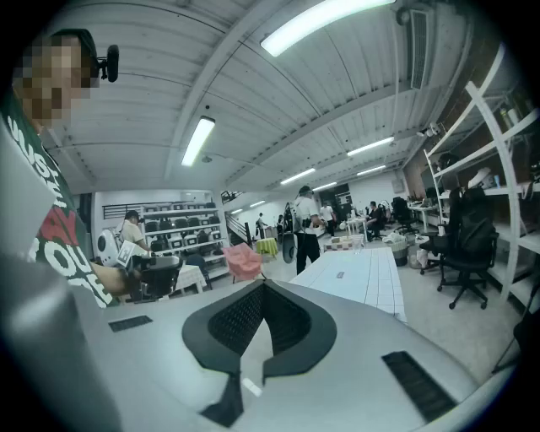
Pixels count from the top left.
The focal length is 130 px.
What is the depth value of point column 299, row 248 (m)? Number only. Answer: 1.8
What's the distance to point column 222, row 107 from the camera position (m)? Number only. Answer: 1.5
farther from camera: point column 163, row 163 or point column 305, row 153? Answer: point column 305, row 153
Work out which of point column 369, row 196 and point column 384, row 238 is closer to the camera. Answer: point column 384, row 238
